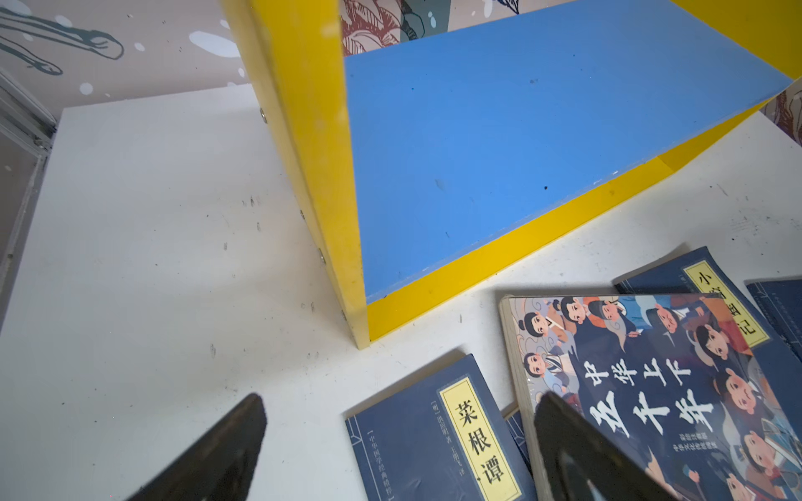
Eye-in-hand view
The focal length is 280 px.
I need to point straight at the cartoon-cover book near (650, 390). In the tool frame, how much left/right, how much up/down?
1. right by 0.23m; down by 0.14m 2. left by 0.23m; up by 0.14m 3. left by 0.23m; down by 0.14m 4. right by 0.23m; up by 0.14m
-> 1. right by 0.23m; down by 0.14m
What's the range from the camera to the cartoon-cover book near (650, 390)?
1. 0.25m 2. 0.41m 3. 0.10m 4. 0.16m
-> 1. 0.25m
